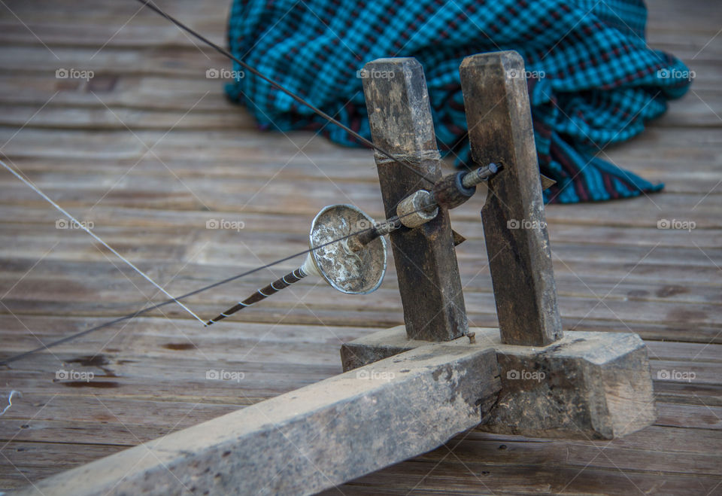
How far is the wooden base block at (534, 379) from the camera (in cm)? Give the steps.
Endpoints: (342, 369), (653, 381)
Actual size: about 25.4 cm
Size in pixels = sqrt((653 - 342)^2 + (381 - 369)^2) = 311 px
Focal length: about 1570 px
Depth = focal length * actual size / size in pixels = 1570 * 25.4 / 311 = 128.2 cm
